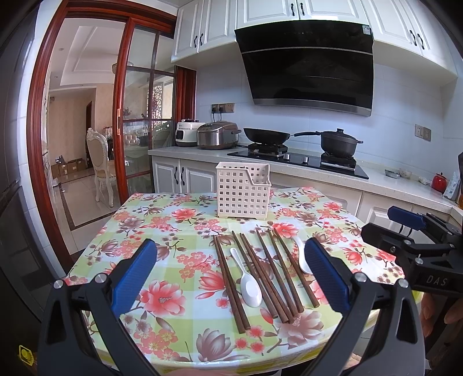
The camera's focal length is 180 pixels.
- Any idea how wide the basket @ 243,184 is (centimetres)?
- approximately 14.1 cm
- between the pot @ 338,144 and the basket @ 243,184 which is further from camera
- the pot
